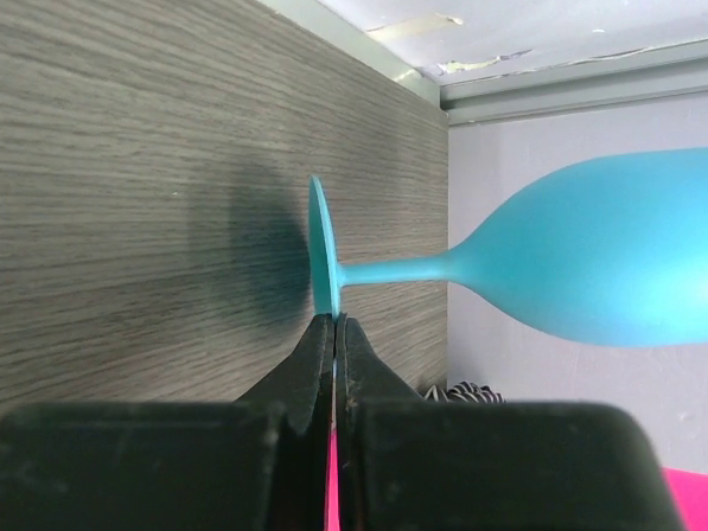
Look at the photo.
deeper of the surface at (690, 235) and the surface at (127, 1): the surface at (690, 235)
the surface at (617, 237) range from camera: 6.2 inches
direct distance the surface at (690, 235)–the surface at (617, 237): 0.8 inches
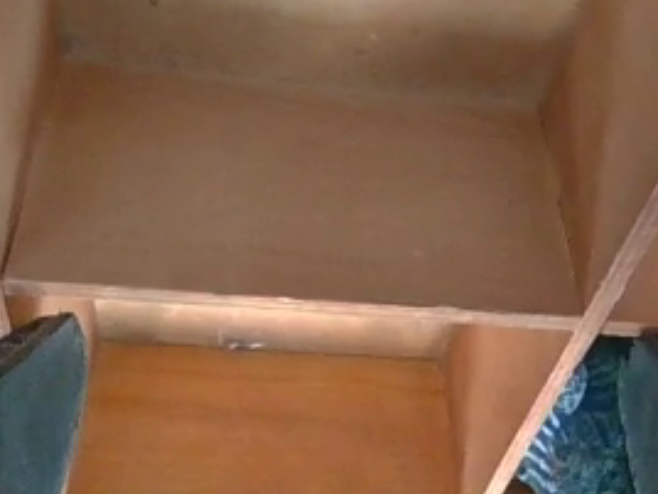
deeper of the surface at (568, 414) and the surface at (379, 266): the surface at (568, 414)
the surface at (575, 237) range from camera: 5.5 inches
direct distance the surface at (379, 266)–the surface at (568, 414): 1.9 inches
